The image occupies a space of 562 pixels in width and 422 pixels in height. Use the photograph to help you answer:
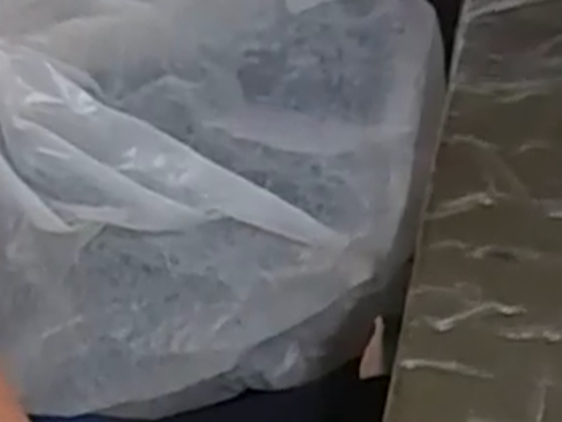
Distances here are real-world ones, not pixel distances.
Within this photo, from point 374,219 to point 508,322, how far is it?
95 millimetres

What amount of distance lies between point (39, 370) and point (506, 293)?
223 mm

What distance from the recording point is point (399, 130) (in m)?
0.54

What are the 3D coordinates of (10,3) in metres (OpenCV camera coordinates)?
(-0.136, -0.103, 0.536)

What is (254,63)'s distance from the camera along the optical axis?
54.8cm

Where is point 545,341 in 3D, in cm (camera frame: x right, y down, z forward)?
(11.3, 5.5, 43.0)

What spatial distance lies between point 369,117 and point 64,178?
0.17 metres

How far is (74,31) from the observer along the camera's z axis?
1.727 ft

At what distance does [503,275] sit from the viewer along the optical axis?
1.472 feet

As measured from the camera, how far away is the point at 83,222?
457mm

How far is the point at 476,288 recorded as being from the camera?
17.51 inches

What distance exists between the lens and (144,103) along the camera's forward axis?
52.1 centimetres

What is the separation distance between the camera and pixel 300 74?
54.8 cm

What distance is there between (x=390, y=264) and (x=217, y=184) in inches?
4.08

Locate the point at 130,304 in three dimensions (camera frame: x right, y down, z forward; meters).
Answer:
(-0.072, 0.045, 0.491)

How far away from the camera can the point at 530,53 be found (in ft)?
1.72

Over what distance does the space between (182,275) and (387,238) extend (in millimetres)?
107
